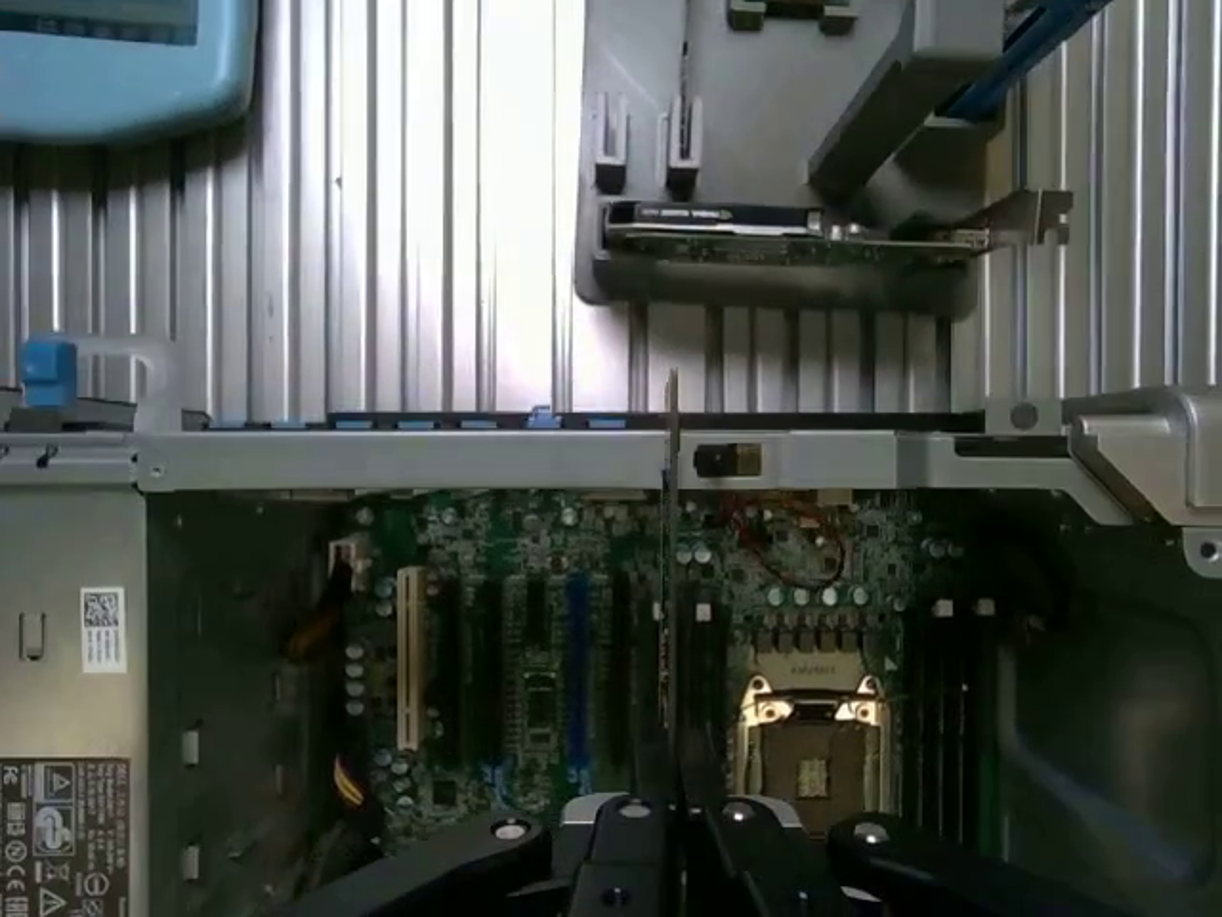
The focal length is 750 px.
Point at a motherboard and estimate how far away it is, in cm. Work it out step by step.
Pixel: (503, 616)
Opposite edges: (344, 674), (904, 649)
Size in pixels = sqrt((904 - 344)^2 + (674 - 649)^2) = 561 px
Physical size: about 27.7 cm
Distance = focal length * physical size / size in pixels = 750 * 27.7 / 561 = 37.0 cm
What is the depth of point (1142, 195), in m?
0.39
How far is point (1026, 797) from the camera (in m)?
0.35
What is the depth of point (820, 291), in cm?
38.9
